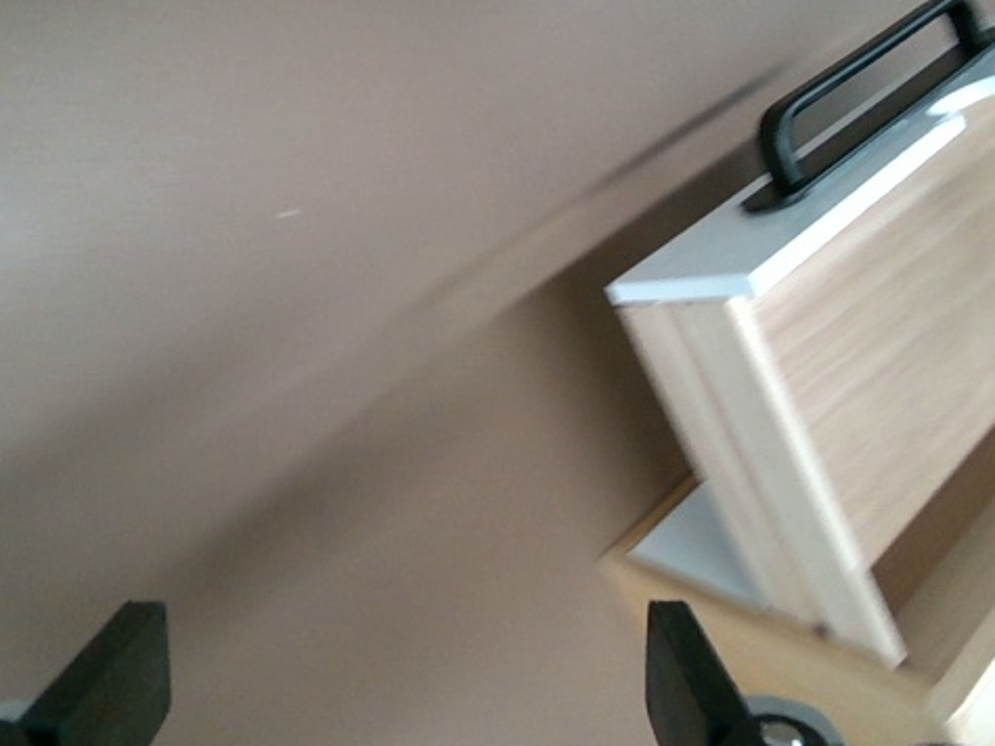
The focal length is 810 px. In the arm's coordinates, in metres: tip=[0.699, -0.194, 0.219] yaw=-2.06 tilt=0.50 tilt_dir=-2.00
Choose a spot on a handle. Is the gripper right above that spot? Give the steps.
Handle: pixel (973, 38)
Where the gripper would land: (195, 428)
Error right in the picture: about 0.356 m
Error up in the picture: about 0.177 m
Picture right, in the arm's axes = (cos(yaw), sin(yaw)) = (cos(-2.06), sin(-2.06)) = (-0.470, -0.883)
Picture up, in the arm's axes = (-sin(yaw), cos(yaw)) = (0.883, -0.470)
Move = error right * picture right + error up * picture up = 0.356 * (-0.470, -0.883) + 0.177 * (0.883, -0.470) = (-0.011, -0.398) m
Goal = tip + move = (0.699, -0.194) + (-0.011, -0.398) = (0.688, -0.592) m
Length of the move = sqrt((-0.011)^2 + (-0.398)^2) = 0.398 m
Lined up (within 0.02 m)? 0.398 >= 0.02, so no
